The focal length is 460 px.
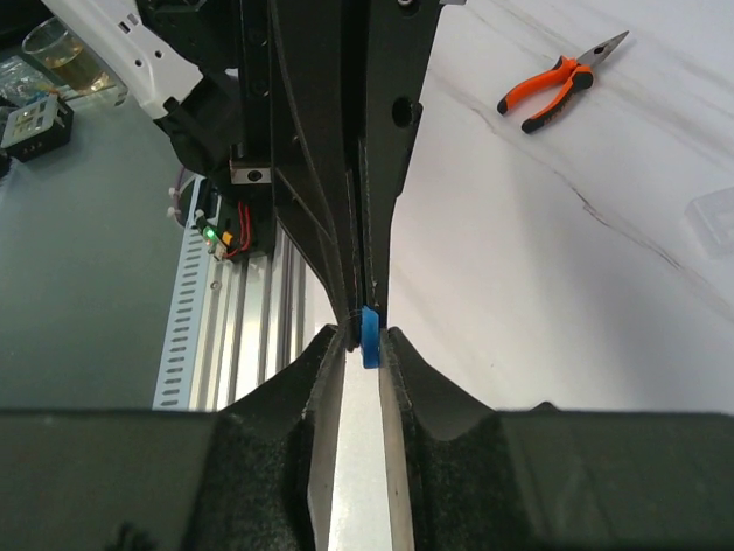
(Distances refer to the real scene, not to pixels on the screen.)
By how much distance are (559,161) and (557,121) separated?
0.055 meters

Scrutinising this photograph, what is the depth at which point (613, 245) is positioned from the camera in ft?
1.292

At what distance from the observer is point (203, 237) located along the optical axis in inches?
20.08

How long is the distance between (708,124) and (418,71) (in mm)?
422

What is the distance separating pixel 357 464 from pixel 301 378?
0.984ft

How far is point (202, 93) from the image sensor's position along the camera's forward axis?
0.413 metres

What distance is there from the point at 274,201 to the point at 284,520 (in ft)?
0.504

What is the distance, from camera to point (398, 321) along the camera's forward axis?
0.417m

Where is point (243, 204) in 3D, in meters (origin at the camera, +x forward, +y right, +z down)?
(0.514, -0.138, -0.079)

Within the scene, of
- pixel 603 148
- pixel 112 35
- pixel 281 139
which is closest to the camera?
pixel 281 139

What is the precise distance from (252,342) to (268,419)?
38.7 centimetres

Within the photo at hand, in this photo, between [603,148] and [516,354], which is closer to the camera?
[516,354]

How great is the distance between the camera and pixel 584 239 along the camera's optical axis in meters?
0.404

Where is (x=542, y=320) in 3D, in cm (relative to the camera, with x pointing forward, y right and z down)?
(38.1, 14.6, 3.8)

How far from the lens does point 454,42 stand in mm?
589

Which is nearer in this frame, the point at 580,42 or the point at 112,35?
the point at 112,35

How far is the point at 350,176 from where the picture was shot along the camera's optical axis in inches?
6.04

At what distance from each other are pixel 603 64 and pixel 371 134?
0.474m

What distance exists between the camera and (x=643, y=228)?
0.394 meters

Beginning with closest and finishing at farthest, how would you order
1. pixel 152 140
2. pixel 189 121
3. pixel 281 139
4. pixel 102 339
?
1. pixel 281 139
2. pixel 189 121
3. pixel 102 339
4. pixel 152 140

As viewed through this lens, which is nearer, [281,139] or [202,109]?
[281,139]

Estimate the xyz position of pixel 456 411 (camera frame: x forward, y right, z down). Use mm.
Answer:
(79, 15, 23)

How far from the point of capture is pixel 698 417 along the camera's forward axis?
33 mm
